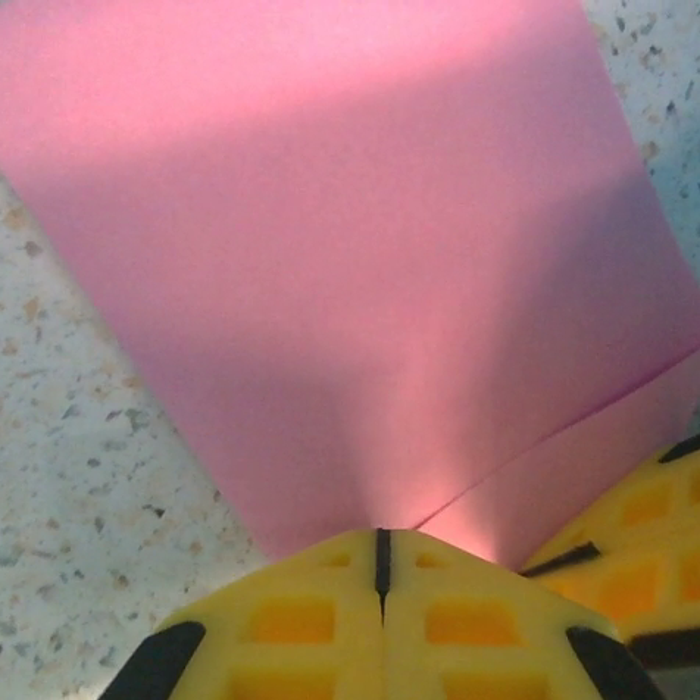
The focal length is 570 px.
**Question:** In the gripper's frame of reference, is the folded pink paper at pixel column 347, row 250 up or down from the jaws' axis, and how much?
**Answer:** 45 millimetres up

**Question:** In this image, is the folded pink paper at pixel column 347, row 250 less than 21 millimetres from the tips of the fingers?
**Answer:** nope

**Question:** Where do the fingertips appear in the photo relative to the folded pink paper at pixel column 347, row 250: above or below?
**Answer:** below

